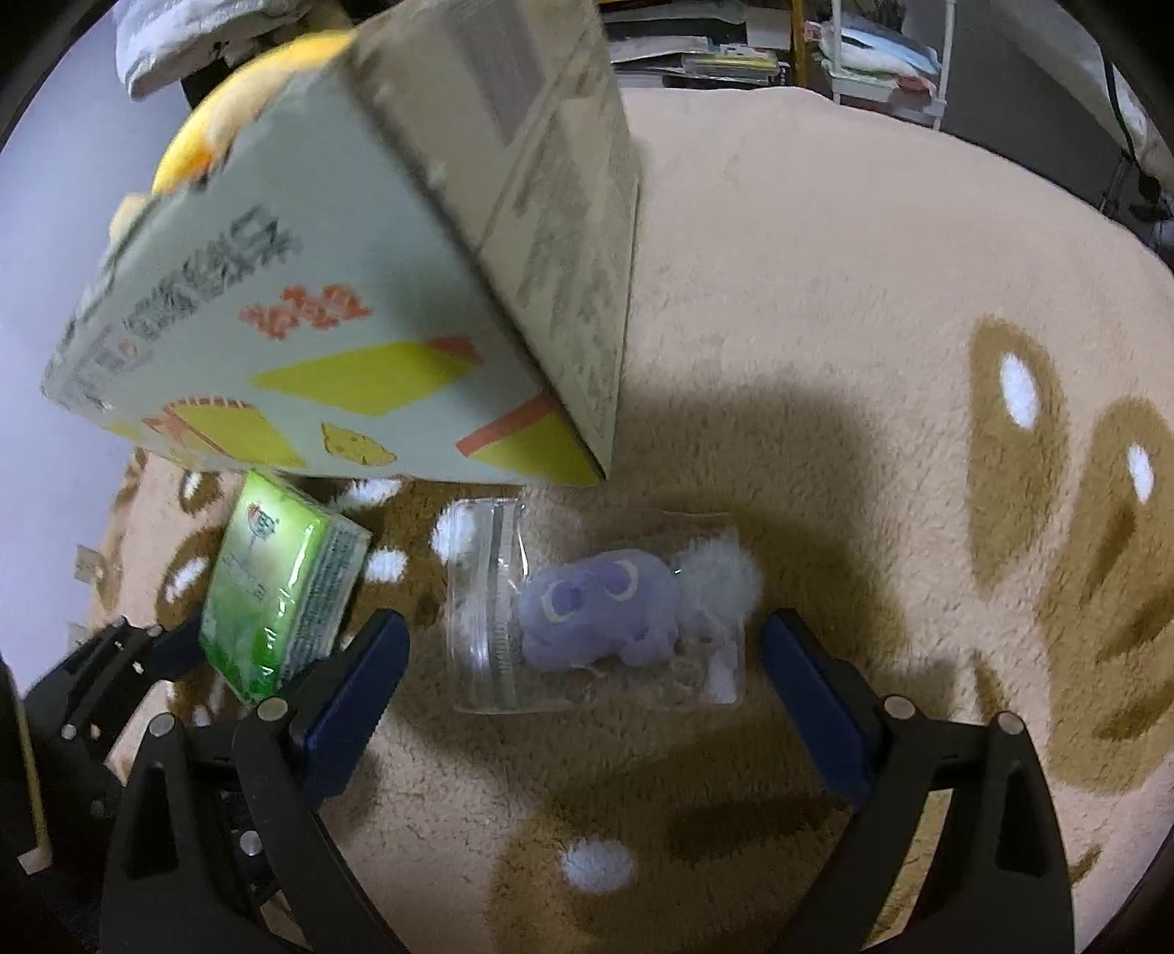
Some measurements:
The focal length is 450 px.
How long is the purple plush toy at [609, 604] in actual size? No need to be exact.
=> 40 millimeters
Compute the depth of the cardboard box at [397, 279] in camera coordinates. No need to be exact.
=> 48 millimeters
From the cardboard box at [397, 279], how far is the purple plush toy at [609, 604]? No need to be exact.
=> 82 millimeters
